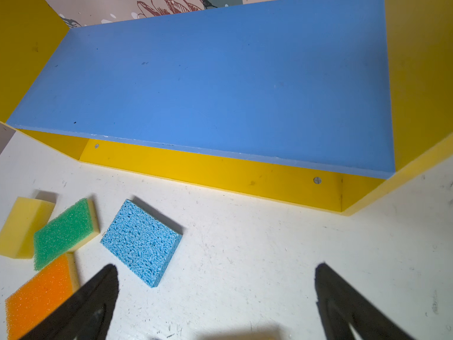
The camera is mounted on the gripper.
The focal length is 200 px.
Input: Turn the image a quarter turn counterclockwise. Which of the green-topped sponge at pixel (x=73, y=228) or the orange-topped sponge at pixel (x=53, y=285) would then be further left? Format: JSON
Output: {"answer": "the green-topped sponge"}
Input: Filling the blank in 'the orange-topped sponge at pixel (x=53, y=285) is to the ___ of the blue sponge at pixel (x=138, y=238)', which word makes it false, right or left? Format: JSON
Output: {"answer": "right"}
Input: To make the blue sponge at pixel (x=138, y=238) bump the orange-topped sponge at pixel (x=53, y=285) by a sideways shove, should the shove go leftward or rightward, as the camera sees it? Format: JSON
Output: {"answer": "leftward"}
